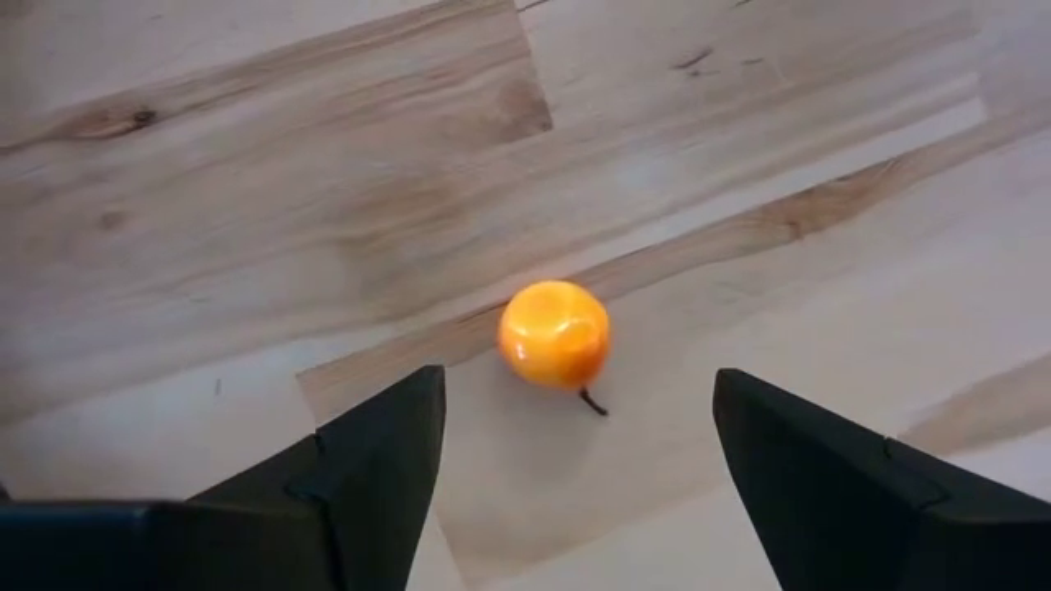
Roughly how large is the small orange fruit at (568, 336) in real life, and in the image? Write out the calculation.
Physical span ≈ 3.0 cm
Edge pixels: (501, 323), (608, 344)
Apparent span = sqrt((608 - 501)^2 + (344 - 323)^2) = 109 px
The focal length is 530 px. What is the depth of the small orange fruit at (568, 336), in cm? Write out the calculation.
Distance from the camera = focal length * physical span / apparent span = 530 * 3.0 / 109 = 14.6 cm
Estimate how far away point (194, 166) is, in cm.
14.7
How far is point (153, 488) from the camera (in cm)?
15.7
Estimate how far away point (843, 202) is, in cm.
18.3
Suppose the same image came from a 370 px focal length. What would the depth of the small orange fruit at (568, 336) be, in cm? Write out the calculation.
Distance from the camera = focal length * physical span / apparent span = 370 * 3.0 / 109 = 10.2 cm
